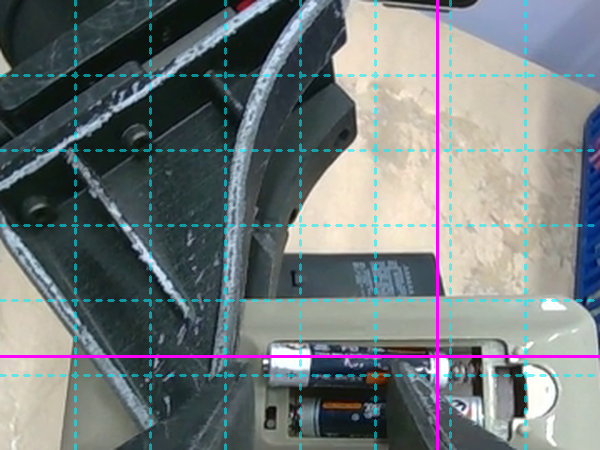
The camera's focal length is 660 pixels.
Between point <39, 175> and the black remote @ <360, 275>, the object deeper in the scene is the black remote @ <360, 275>.
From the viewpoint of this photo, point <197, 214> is 16.0 cm away.
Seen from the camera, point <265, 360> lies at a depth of 15.2 cm.
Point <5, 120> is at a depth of 15.8 cm.
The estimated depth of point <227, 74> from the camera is 16.6 cm.
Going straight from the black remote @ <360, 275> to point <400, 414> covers 33.3 cm.
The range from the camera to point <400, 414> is 11.7 cm.
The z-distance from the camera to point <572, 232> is 56.4 cm.
